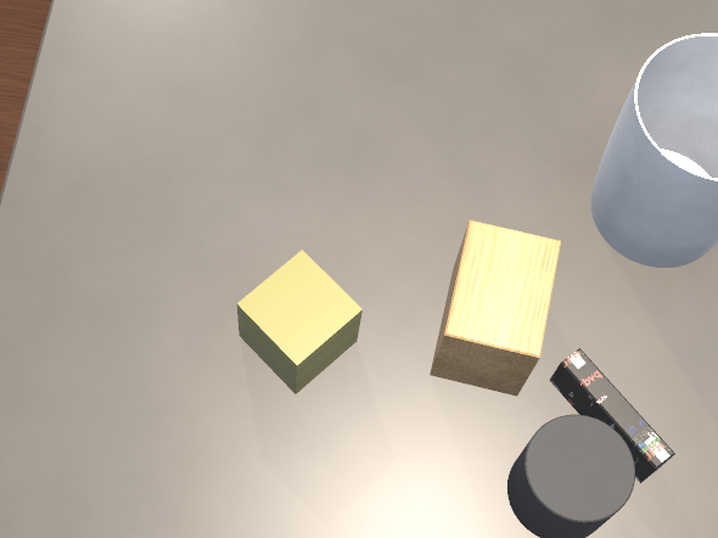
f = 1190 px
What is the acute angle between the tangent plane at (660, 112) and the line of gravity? Roughly 3 deg.
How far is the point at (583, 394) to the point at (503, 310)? Roughly 57 millimeters.
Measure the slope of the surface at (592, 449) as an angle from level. Roughly 0 deg.
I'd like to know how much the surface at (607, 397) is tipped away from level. Roughly 0 deg.
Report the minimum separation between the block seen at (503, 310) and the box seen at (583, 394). Roughly 13 millimeters.
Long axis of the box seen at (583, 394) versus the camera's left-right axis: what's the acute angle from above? Roughly 52 deg.
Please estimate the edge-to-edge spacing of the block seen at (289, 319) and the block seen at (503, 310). Roughly 36 millimeters.
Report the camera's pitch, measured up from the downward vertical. Roughly 25 deg.
